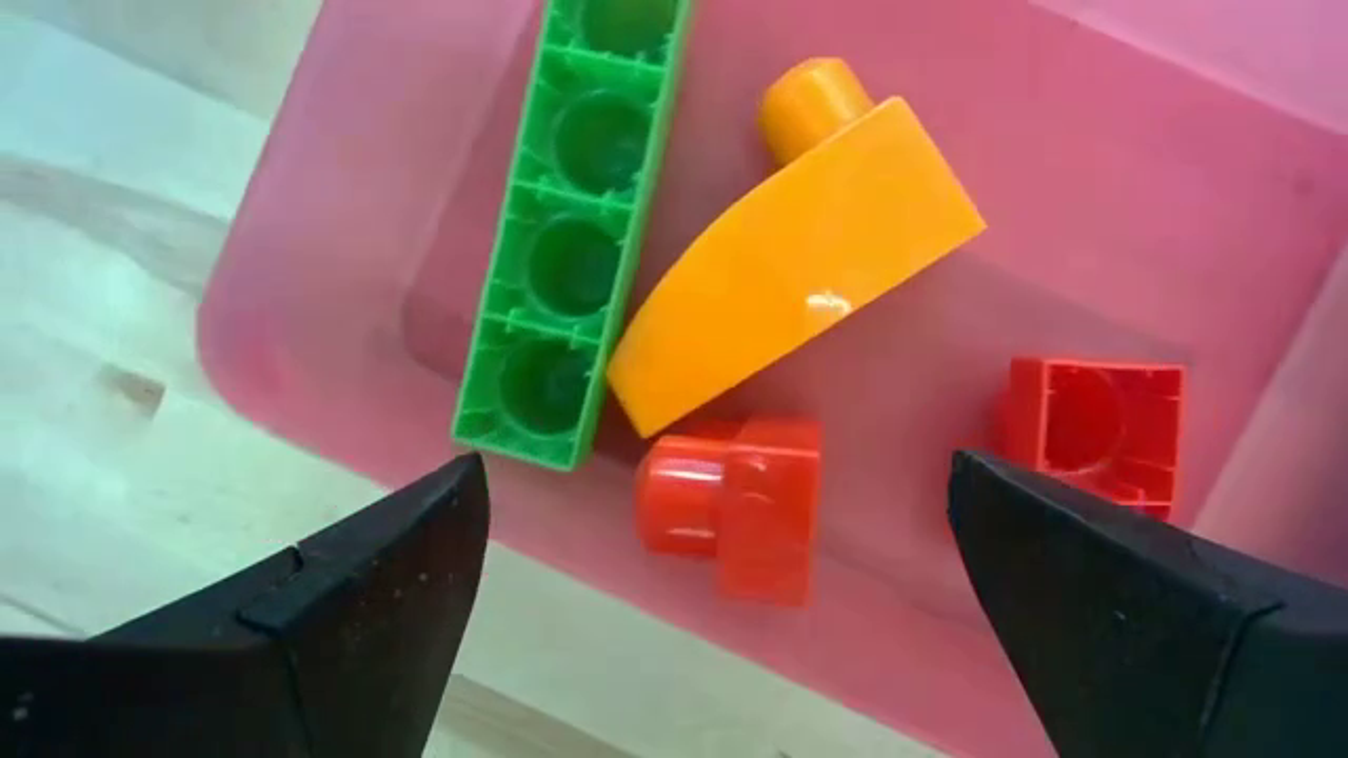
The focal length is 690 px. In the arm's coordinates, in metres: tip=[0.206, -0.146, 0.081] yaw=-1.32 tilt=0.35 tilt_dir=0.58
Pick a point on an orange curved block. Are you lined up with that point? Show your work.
Orange curved block: pixel (793, 241)
Going straight down, the gripper lands at: (739, 465)
Offset right in the image ≈ 0.011 m
Offset up in the image ≈ 0.049 m
Image right, in the arm's axes = (cos(yaw), sin(yaw)) = (cos(-1.32), sin(-1.32)) = (0.248, -0.969)
Image up, in the arm's axes = (-sin(yaw), cos(yaw)) = (0.969, 0.248)
Move = offset right × image right + offset up × image up = 0.011 × (0.248, -0.969) + 0.049 × (0.969, 0.248) = (0.050, 0.001) m
New position = tip + move = (0.206, -0.146) + (0.050, 0.001) = (0.256, -0.145) m
Length of the move = √(0.050² + 0.001²) = 0.050 m
Lined up (within 0.02 m)? 0.050 ≥ 0.02, so no
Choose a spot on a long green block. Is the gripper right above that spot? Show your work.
Long green block: pixel (571, 222)
Going straight down, the gripper lands at: (739, 465)
Offset right in the image ≈ -0.042 m
Offset up in the image ≈ 0.054 m
Image right, in the arm's axes = (cos(yaw), sin(yaw)) = (cos(-1.32), sin(-1.32)) = (0.248, -0.969)
Image up, in the arm's axes = (-sin(yaw), cos(yaw)) = (0.969, 0.248)
Move = offset right × image right + offset up × image up = -0.042 × (0.248, -0.969) + 0.054 × (0.969, 0.248) = (0.042, 0.054) m
New position = tip + move = (0.206, -0.146) + (0.042, 0.054) = (0.248, -0.092) m
Length of the move = √(0.042² + 0.054²) = 0.068 m
Lined up (within 0.02 m)? 0.068 ≥ 0.02, so no
